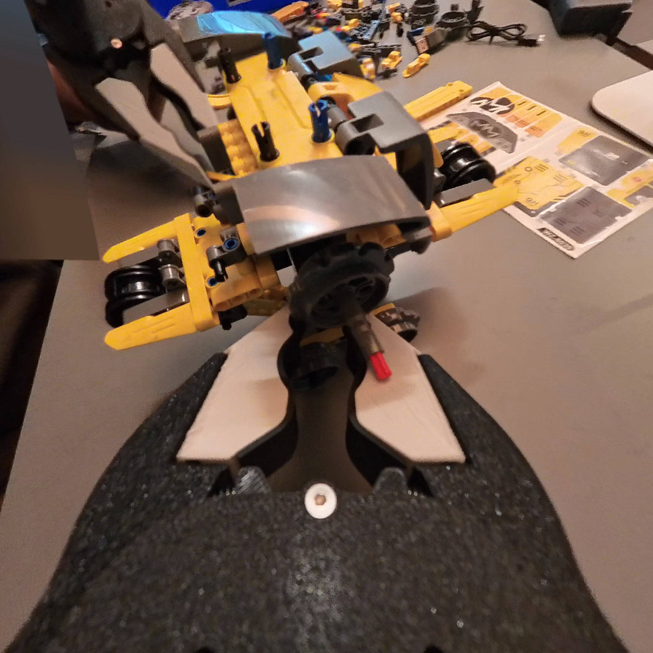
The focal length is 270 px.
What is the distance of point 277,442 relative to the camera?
69mm

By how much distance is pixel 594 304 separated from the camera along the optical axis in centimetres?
17.1

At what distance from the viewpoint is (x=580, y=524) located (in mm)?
127

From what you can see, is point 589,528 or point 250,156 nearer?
point 250,156

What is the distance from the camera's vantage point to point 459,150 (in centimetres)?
13.5

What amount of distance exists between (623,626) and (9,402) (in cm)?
40.3

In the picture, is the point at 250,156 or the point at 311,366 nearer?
the point at 250,156

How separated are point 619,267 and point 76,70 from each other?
0.411 meters

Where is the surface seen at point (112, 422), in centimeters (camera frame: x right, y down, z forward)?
(-13.7, 6.2, 17.5)

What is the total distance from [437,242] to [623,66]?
11.65 inches

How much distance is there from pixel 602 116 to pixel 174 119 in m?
0.435

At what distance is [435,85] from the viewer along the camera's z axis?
29.8 cm

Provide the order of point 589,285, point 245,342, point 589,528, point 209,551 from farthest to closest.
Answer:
point 589,285 > point 589,528 > point 245,342 > point 209,551

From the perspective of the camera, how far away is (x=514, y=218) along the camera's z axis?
0.208m

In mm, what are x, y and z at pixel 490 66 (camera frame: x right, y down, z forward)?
(181, -287, 302)

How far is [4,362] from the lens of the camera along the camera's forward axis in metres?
0.218

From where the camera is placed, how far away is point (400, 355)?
0.312 feet

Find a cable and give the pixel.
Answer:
(495,32)
